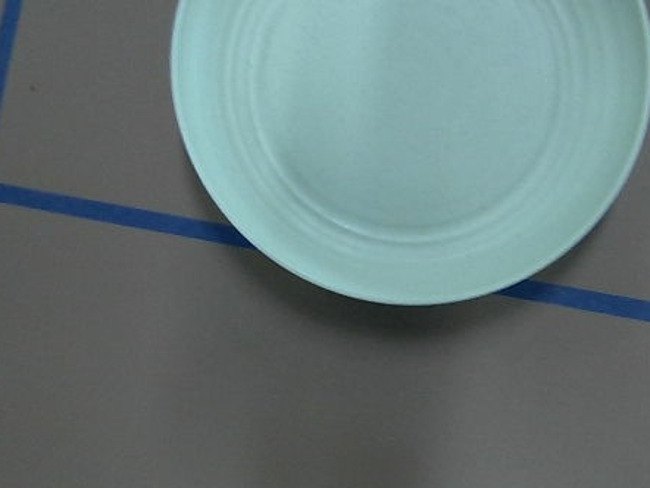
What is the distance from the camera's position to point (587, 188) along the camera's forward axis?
322 millimetres

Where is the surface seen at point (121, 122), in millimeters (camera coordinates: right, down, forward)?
(-108, -65, 375)

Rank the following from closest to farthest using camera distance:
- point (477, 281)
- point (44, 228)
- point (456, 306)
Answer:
point (477, 281) < point (456, 306) < point (44, 228)

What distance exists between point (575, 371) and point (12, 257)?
0.303 meters

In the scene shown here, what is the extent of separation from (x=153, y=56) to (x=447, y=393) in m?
0.237

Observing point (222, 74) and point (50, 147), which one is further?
point (50, 147)

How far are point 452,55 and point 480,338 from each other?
147mm

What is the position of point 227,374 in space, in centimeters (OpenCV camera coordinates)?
(-5.1, 6.8, 35.9)

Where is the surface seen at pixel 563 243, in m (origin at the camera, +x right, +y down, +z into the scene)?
(0.114, 0.000, 0.315)

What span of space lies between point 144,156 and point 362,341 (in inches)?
5.99

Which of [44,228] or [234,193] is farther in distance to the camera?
[44,228]

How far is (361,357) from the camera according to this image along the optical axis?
350 mm

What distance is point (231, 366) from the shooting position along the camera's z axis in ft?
1.176

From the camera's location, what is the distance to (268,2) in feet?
1.152

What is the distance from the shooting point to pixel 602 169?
0.321 metres

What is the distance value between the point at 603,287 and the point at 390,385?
12.1 centimetres

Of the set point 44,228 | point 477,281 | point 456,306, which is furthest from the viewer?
point 44,228

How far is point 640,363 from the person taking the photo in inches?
13.05

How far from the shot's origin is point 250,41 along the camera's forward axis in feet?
1.150

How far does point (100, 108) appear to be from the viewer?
0.378 m

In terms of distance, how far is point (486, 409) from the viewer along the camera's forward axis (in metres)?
0.340

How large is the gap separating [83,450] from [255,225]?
0.152 meters
